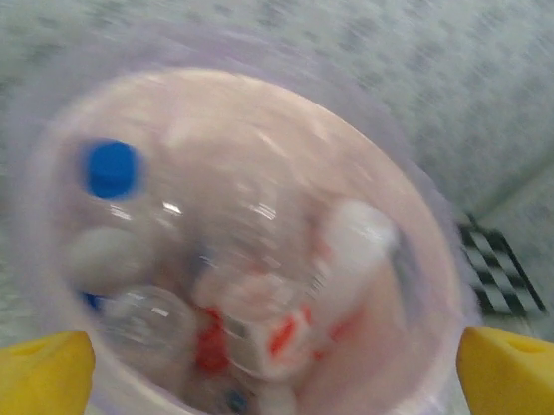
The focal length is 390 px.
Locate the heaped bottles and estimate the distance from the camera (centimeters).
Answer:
[243, 304], 29.6 centimeters

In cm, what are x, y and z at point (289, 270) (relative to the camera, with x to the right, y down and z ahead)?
(1.0, 5.1, 32.1)

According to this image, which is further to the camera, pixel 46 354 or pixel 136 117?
pixel 136 117

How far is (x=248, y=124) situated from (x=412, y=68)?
337 millimetres

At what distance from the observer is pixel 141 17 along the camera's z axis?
420 millimetres

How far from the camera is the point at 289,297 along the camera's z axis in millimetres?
293

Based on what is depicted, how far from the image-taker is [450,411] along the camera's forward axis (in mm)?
551

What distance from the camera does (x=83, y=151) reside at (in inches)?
8.07

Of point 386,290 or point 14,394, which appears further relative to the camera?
point 386,290

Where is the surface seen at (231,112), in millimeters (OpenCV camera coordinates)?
(-38, -79, 325)

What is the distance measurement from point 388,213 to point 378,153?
5.0 centimetres

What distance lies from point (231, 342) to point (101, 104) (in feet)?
0.633

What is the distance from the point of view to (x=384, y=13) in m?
0.481

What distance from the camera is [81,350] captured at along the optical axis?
8.7cm

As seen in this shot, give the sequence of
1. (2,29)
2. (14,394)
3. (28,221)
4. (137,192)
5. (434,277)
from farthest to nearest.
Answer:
(2,29) → (434,277) → (137,192) → (28,221) → (14,394)

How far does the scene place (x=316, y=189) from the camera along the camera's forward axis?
0.357 m

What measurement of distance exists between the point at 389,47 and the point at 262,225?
1.098 ft

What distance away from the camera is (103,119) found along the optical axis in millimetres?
240
